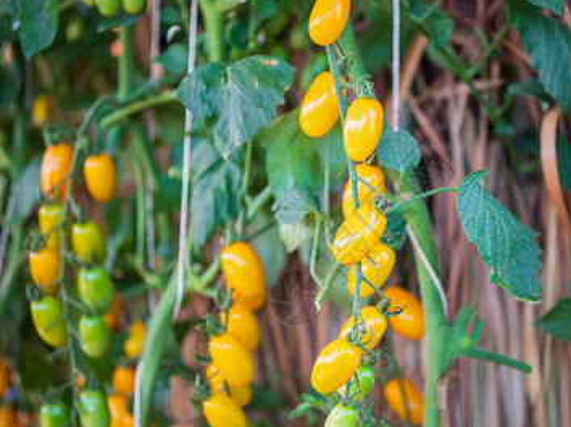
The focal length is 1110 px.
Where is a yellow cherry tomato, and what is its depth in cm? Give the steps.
Position in the image: (244, 273)
Edges: (231, 244), (257, 308)
Size in the image = √((257 - 231)² + (308 - 244)²) = 69 px
True size ≈ 4.1 cm
Distance = focal length × true size / size in the image = 1110 × 4.1 / 69 = 66.0 cm
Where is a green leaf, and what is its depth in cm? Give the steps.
Position in the image: (500, 239)
Edges: (463, 181), (537, 302)
Size in the image = √((537 - 463)² + (302 - 181)²) = 142 px
True size ≈ 7.3 cm
Distance = focal length × true size / size in the image = 1110 × 7.3 / 142 = 57.1 cm
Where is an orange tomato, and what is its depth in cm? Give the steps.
Position in the image: (55, 171)
Edges: (52, 198), (60, 144)
Size in the image = √((60 - 52)² + (198 - 144)²) = 55 px
True size ≈ 3.7 cm
Distance = focal length × true size / size in the image = 1110 × 3.7 / 55 = 74.7 cm
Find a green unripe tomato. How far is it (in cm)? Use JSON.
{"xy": [94, 414], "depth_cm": 71.7}
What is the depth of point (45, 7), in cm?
77.6
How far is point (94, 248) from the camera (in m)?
0.747
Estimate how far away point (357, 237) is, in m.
0.542
